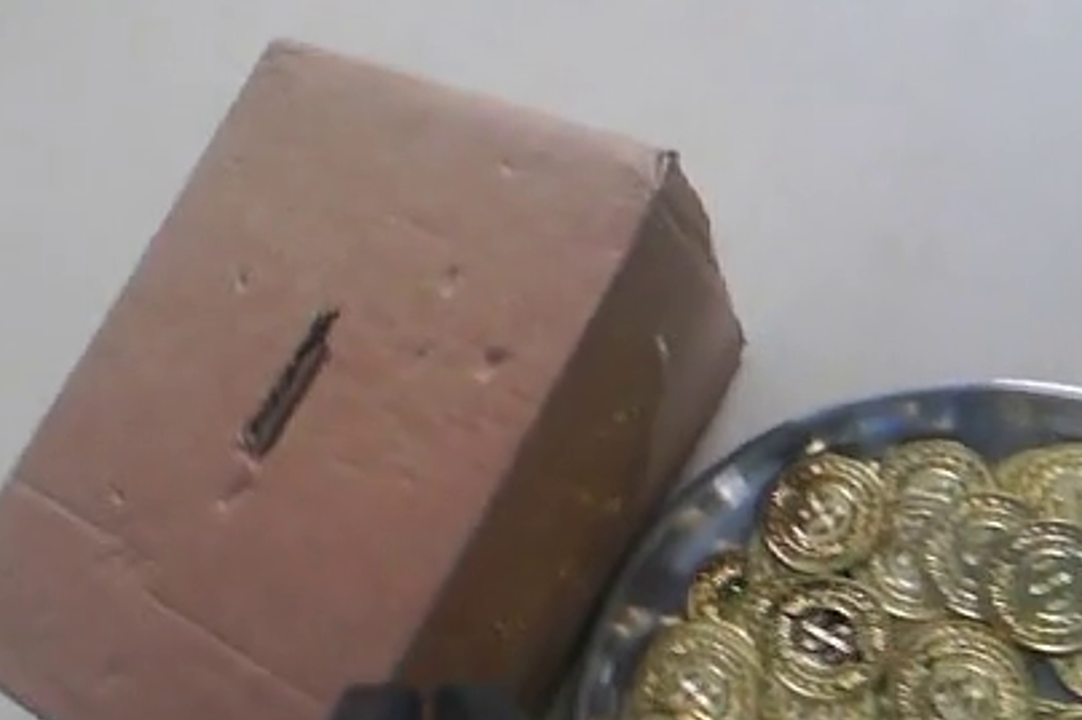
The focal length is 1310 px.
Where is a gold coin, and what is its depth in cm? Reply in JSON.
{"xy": [1056, 576], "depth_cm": 34.0}
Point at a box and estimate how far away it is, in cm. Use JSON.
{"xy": [413, 357], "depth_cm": 32.5}
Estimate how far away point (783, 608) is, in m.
0.364
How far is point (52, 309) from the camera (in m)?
0.529
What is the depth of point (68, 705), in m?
0.328
